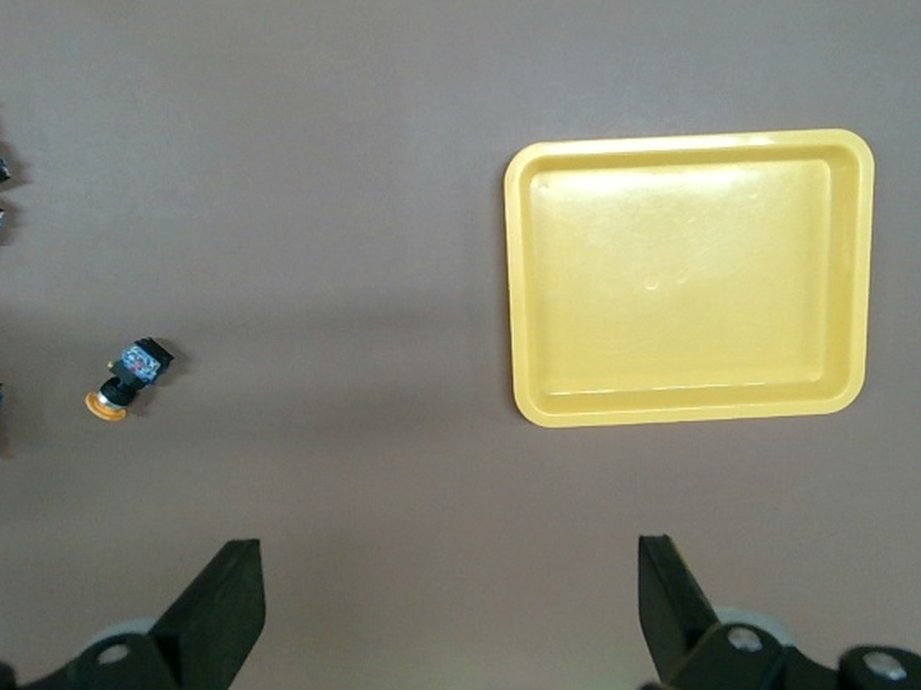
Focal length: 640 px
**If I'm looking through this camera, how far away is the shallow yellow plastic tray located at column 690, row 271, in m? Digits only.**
0.611

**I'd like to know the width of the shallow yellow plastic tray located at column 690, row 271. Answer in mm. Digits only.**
331

